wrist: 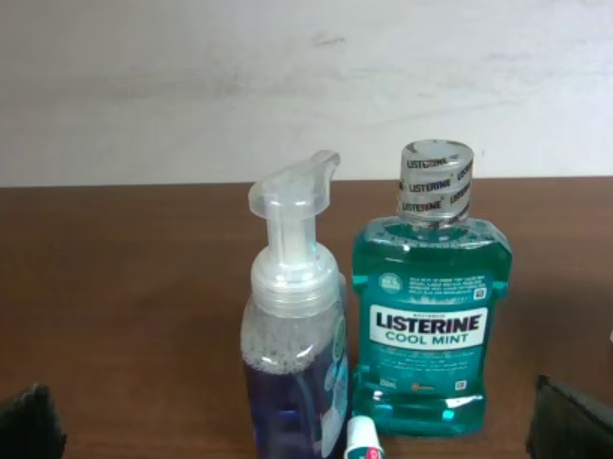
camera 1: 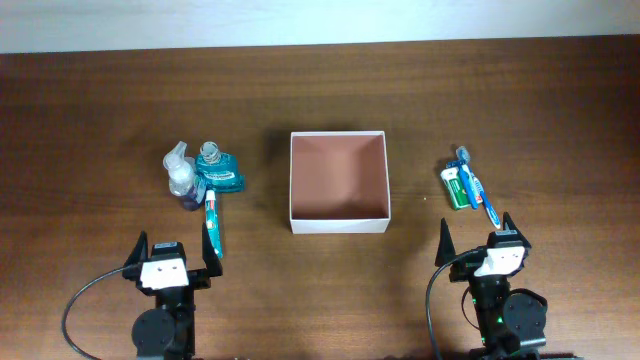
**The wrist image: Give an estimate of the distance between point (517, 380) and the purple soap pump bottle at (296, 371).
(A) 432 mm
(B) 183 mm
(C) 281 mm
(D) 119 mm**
B

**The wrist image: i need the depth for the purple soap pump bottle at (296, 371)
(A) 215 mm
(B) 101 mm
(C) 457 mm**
A

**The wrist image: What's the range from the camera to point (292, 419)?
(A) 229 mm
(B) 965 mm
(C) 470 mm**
A

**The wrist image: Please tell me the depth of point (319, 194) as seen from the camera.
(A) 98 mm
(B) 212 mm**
B

